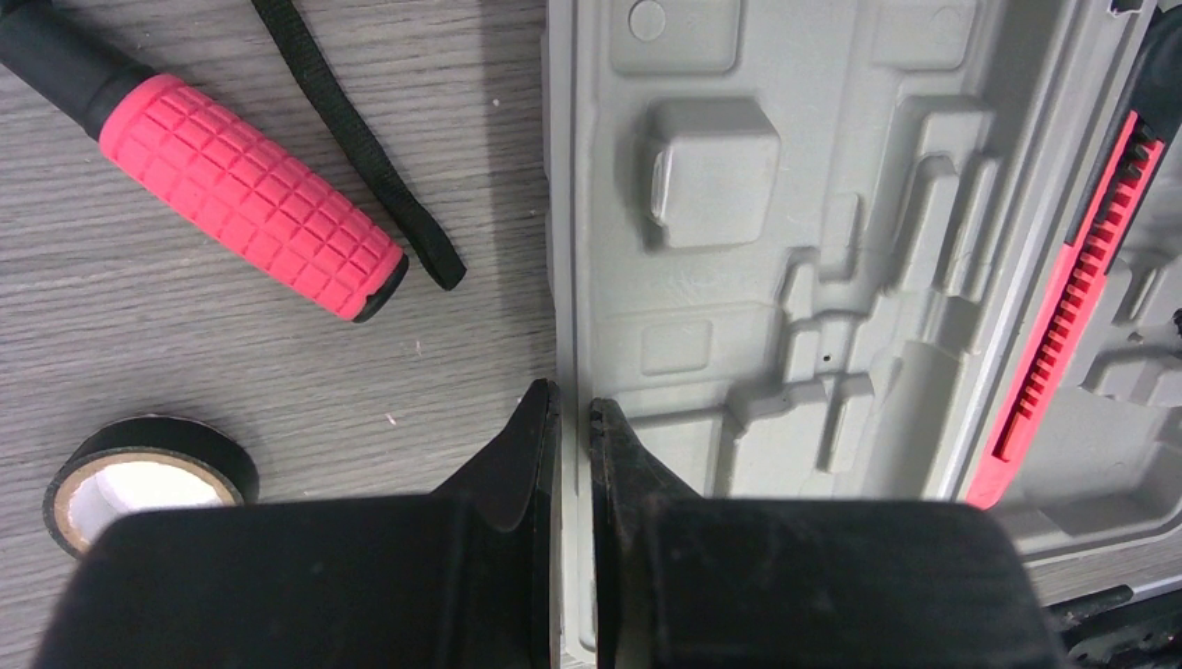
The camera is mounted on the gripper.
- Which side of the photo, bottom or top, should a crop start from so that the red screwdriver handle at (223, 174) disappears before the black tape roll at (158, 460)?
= top
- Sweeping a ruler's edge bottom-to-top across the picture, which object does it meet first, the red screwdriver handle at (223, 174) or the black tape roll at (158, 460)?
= the black tape roll
